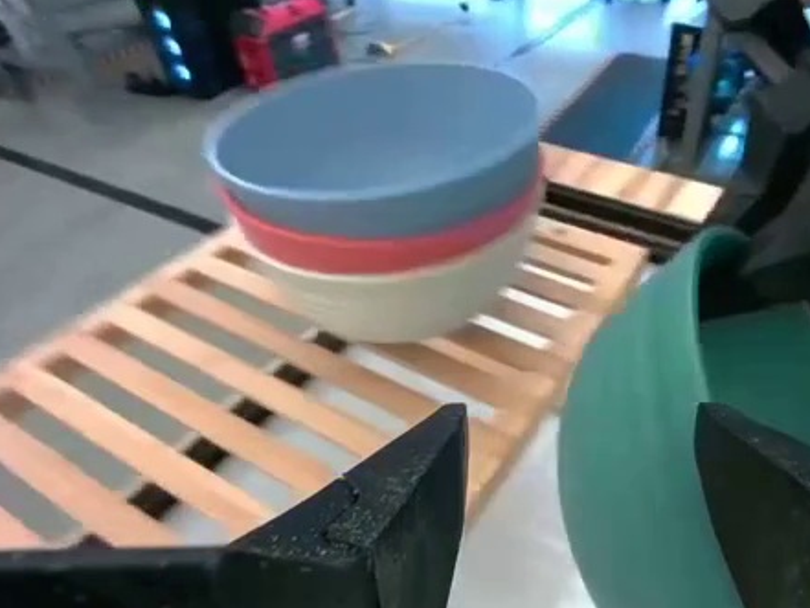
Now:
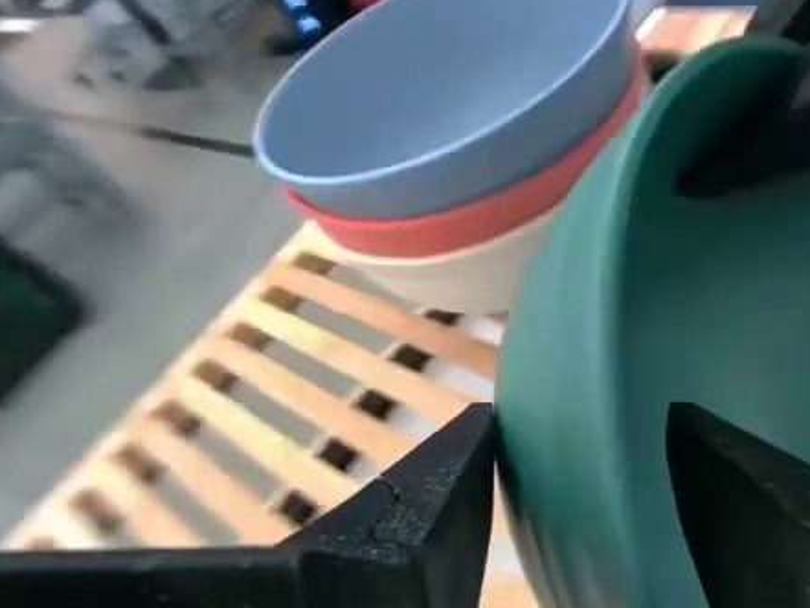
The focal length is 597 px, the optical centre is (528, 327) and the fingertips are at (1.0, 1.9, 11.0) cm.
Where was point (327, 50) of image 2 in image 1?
[292, 96]
